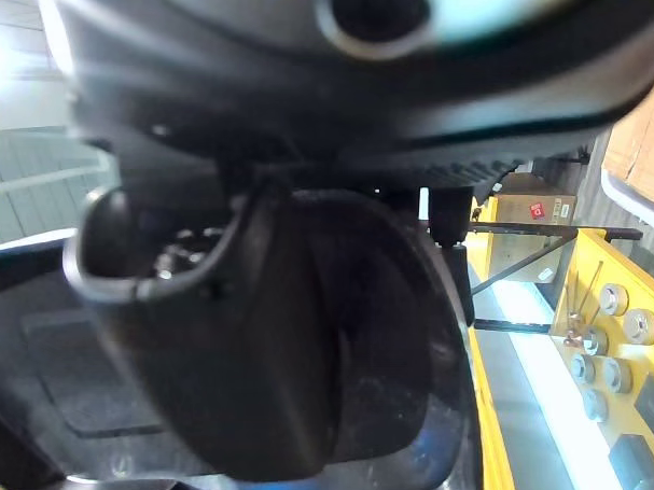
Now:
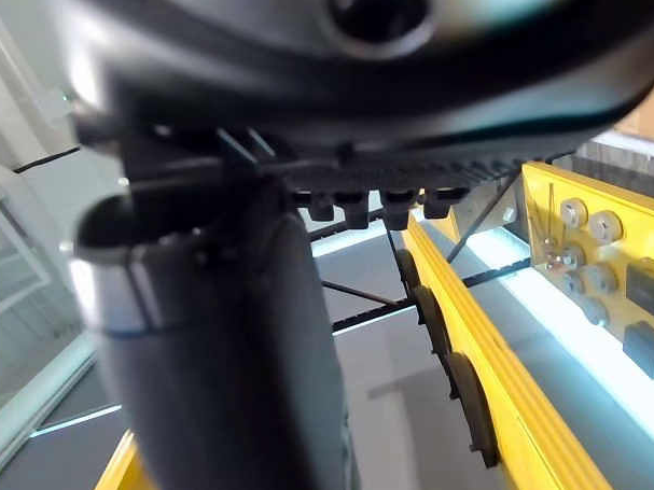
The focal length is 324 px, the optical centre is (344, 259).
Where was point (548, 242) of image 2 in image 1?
[575, 318]
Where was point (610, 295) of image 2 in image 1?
[618, 396]
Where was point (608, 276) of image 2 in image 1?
[623, 376]
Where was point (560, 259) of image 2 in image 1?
[581, 339]
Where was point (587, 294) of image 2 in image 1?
[595, 385]
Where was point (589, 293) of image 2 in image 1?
[597, 385]
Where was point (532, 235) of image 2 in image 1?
[562, 304]
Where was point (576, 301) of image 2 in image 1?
[581, 387]
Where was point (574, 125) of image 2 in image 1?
on the gripper
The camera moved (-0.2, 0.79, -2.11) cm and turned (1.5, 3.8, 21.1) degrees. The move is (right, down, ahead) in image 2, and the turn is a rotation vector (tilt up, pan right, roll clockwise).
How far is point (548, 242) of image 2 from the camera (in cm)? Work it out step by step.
In image 1: (575, 318)
Lens distortion: small
Corrected for the turn = (575, 318) rotated by (-1.5, -3.8, -21.1) degrees = (552, 244)
Disparity in x = 552 - 548 = 4 px, too small to triangulate
Depth by eye ≈ 101.3 cm
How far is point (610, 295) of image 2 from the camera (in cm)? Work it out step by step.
In image 1: (618, 396)
Lens distortion: small
Corrected for the turn = (618, 396) rotated by (-1.5, -3.8, -21.1) degrees = (615, 299)
Disparity in x = 615 - 610 = 5 px, too small to triangulate
Depth by eye ≈ 79.7 cm
